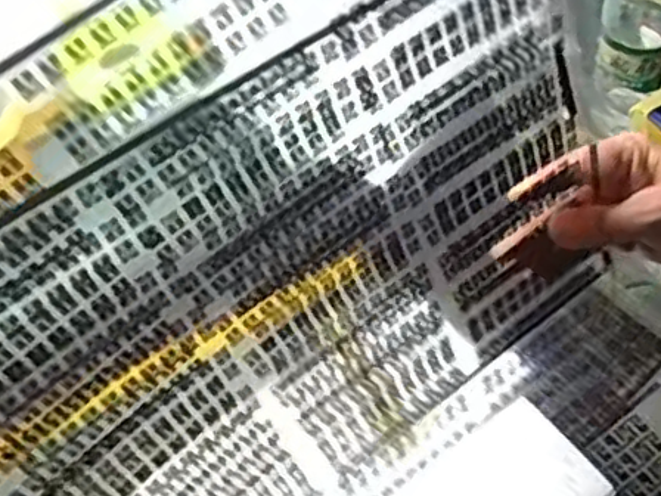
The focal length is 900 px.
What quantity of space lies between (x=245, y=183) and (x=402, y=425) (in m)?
0.208

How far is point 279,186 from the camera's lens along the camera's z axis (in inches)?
13.61

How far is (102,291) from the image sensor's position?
328mm

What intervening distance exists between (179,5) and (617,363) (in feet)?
1.570

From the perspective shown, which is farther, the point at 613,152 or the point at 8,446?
the point at 613,152

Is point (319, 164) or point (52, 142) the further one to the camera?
point (319, 164)

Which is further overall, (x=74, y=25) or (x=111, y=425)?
(x=111, y=425)

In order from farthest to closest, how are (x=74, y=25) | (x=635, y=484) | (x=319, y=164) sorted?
1. (x=635, y=484)
2. (x=319, y=164)
3. (x=74, y=25)

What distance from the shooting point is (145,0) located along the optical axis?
274 mm

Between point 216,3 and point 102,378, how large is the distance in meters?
0.147

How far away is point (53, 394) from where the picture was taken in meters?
0.341

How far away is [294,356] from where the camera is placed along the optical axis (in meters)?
0.407

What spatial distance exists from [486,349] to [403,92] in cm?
18.8

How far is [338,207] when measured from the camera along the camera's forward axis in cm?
37.1

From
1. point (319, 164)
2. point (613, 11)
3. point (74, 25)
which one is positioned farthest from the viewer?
point (613, 11)

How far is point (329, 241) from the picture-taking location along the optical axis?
379 millimetres

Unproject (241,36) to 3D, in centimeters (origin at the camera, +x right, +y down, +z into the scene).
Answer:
(-2.9, -7.0, 29.9)

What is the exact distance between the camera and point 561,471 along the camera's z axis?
610mm

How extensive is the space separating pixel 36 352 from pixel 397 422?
0.707 feet

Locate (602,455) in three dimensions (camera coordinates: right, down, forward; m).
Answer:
(0.187, 0.143, 0.612)

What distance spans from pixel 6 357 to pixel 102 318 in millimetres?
32

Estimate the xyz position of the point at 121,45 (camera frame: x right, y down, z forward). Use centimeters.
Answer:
(-6.1, -6.1, 27.7)

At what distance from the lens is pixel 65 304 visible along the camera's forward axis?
0.322 metres
